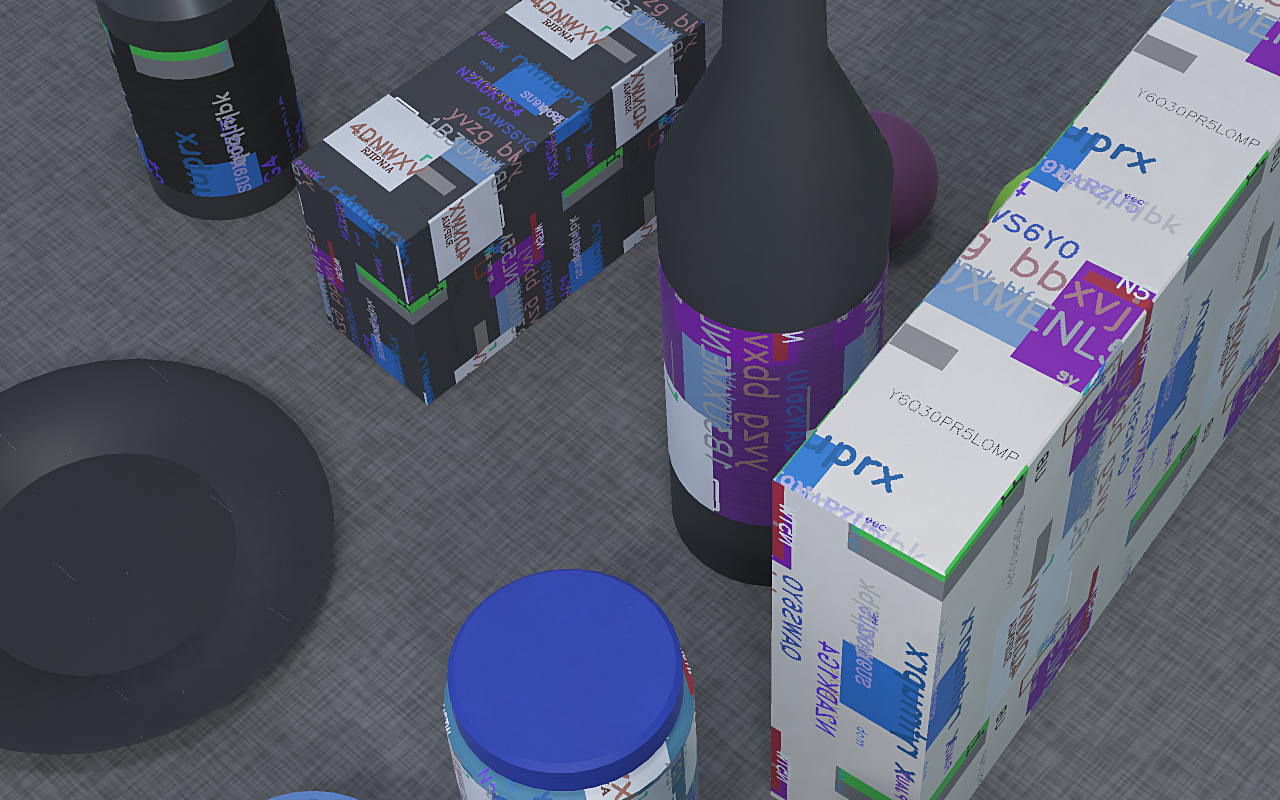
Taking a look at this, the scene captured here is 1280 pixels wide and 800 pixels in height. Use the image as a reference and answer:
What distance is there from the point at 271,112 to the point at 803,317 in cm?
30.9

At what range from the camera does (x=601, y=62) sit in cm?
90.8

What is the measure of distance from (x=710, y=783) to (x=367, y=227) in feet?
0.776

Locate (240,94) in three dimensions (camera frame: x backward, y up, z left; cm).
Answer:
(-94.6, 12.2, 16.0)

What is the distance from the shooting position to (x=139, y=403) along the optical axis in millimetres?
926

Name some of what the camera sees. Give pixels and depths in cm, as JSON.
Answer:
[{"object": "box", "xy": [496, 181], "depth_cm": 87.9}]

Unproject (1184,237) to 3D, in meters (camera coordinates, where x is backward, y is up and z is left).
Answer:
(-0.719, 0.049, -0.165)

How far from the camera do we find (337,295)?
0.934m

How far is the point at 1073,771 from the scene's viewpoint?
826 millimetres

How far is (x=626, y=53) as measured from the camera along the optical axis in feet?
2.987

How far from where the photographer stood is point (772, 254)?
72.8 centimetres

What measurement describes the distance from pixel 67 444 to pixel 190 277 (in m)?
0.097

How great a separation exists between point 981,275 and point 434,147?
255 mm

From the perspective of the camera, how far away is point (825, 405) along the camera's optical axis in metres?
0.794

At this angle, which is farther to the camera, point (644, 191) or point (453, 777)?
point (644, 191)

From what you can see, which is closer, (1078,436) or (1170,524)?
(1078,436)

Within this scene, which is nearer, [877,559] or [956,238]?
[877,559]

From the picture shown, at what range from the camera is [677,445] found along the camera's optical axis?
0.842m
